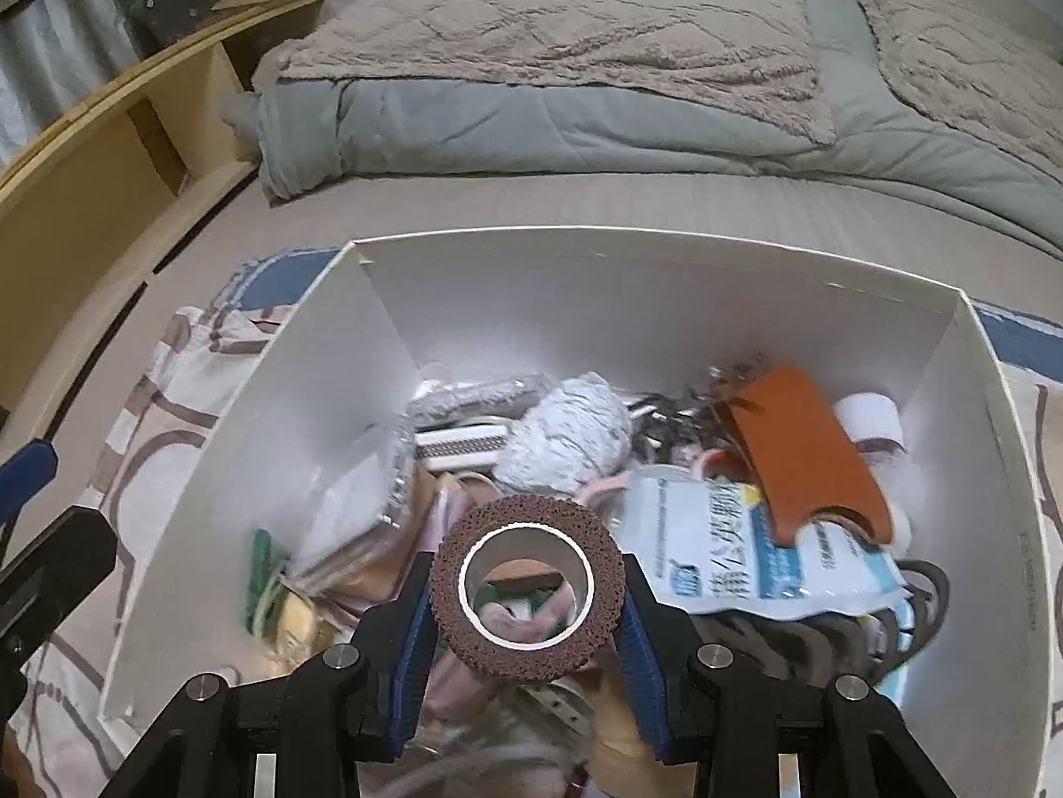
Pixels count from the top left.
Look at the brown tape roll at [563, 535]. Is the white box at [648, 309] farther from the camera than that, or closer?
farther
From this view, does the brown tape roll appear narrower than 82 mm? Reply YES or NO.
YES
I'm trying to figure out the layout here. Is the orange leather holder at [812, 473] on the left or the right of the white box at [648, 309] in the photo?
right
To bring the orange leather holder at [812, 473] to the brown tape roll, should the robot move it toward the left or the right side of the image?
left
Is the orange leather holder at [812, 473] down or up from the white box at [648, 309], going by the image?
down
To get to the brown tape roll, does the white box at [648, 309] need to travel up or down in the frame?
down
